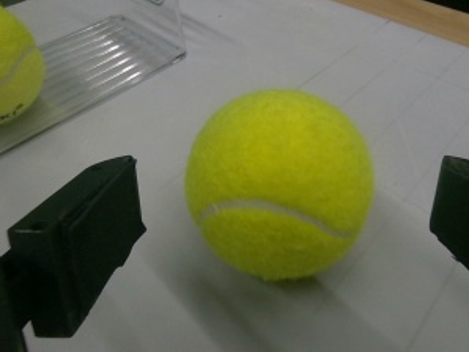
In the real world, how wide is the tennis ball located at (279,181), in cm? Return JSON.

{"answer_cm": 6.1}

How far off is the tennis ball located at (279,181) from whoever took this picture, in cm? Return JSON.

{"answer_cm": 9.5}

